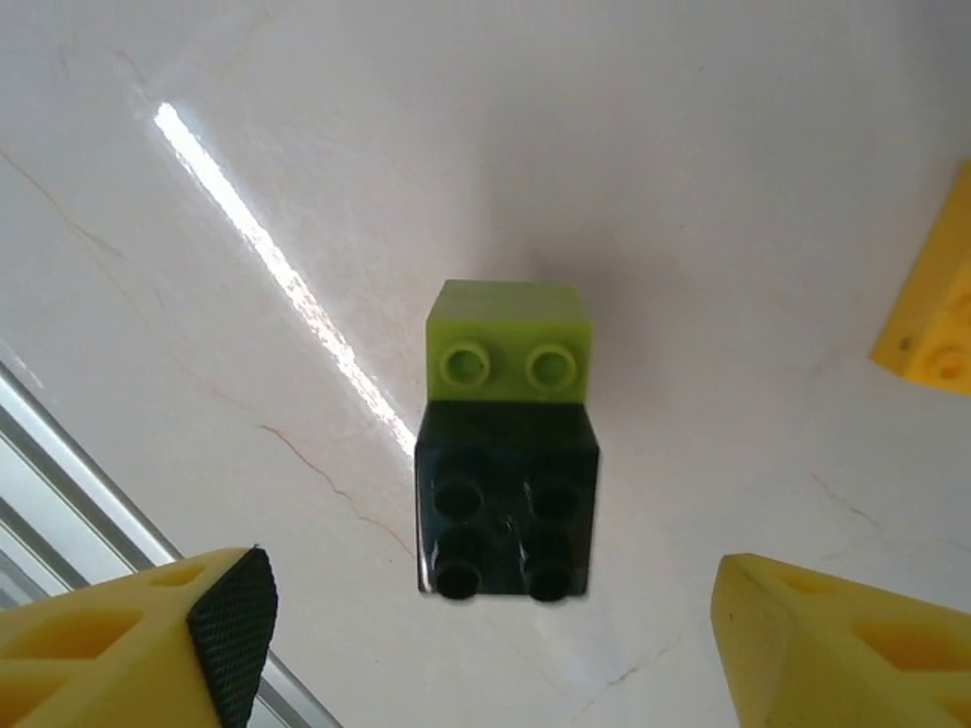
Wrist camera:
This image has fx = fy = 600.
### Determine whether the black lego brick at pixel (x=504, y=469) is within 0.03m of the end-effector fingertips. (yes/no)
yes

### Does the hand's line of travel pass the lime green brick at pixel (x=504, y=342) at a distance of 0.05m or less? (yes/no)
yes

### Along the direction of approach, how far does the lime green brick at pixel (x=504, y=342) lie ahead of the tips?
34mm

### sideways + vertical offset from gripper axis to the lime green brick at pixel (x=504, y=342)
2mm right, 25mm up

